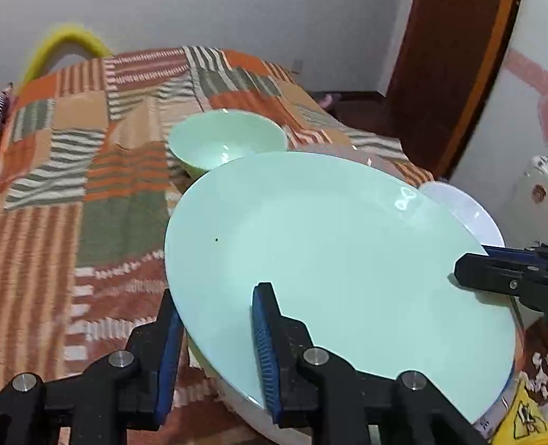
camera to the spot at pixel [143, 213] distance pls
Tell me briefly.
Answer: Along the camera's viewing axis, the spot at pixel [143, 213] is 0.347 m out.
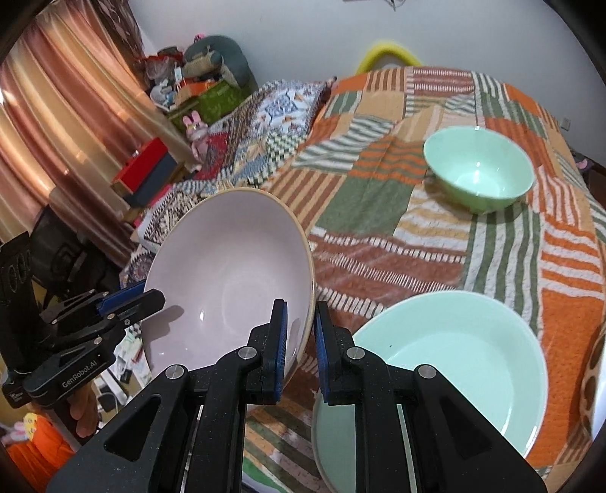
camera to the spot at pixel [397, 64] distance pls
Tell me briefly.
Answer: Along the camera's viewing axis, the spot at pixel [397, 64] is 0.912 m out.
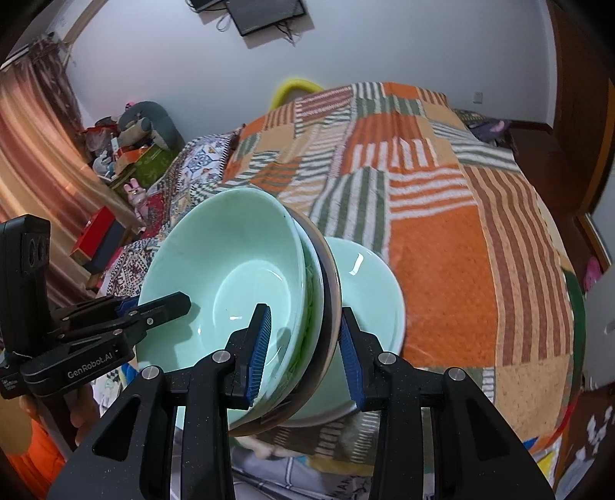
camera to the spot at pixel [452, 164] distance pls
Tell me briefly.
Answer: Along the camera's viewing axis, the spot at pixel [452, 164] is 0.283 m out.
